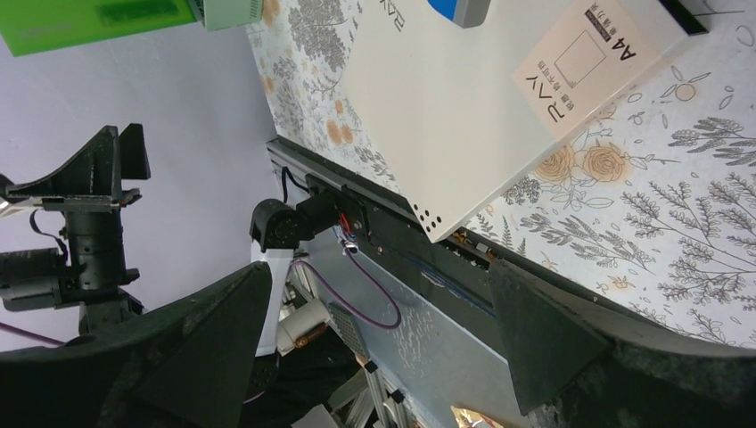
(1) how far left-right is the box near (447, 98) relative to the hand
Answer in cm. Reply in plain English.
Solution: It's 5.9cm right.
(2) How far must I push the gripper forward so the fingertips line up with the box near (447, 98) (cm)? Reply in plain English.
Solution: 21.9cm in the pointing direction.
